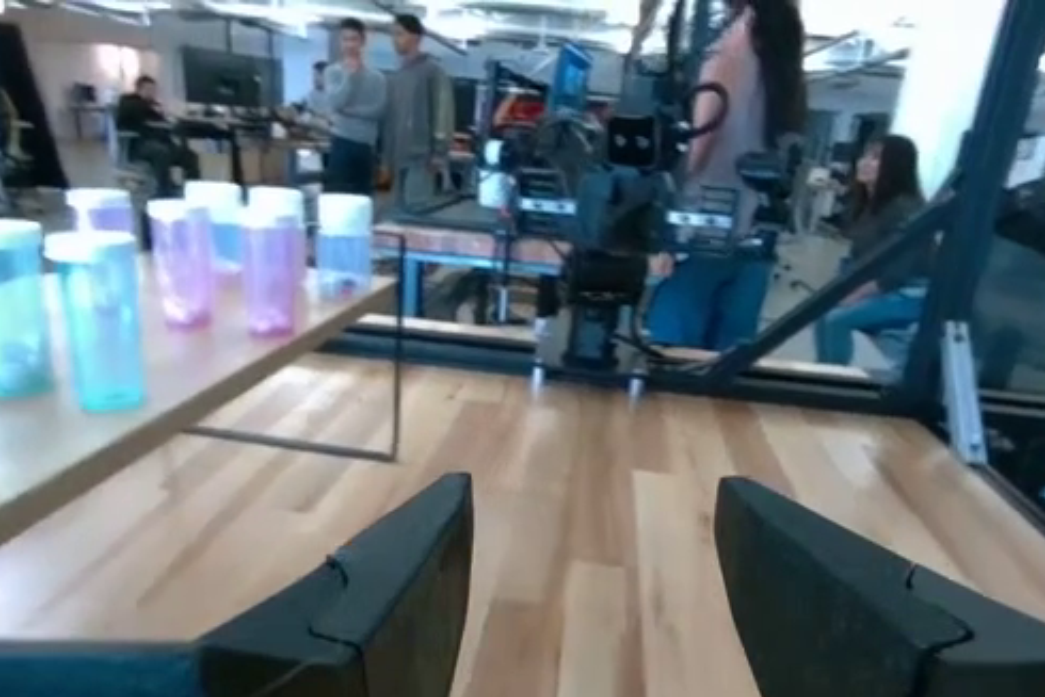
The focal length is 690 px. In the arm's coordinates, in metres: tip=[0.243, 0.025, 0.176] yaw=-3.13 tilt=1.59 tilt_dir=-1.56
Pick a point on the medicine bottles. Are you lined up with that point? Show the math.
Medicine bottles: at (101, 320)
Where the gripper would land, going straight down: below the image
Error right in the image ~ -0.166 m
Error up in the image ~ 0.139 m
Image right, in the arm's axes = (cos(yaw), sin(yaw)) = (cos(-3.13), sin(-3.13)) = (-1.000, -0.012)
Image up, in the arm's axes = (-sin(yaw), cos(yaw)) = (0.012, -1.000)
Move = error right * image right + error up * image up = -0.166 * (-1.000, -0.012) + 0.139 * (0.012, -1.000) = (0.168, -0.137) m
Goal = tip + move = (0.243, 0.025) + (0.168, -0.137) = (0.411, -0.112) m
Distance to move = sqrt(0.168**2 + (-0.137)**2) = 0.217 m
Lined up (within 0.02 m)? 0.217 >= 0.02, so no
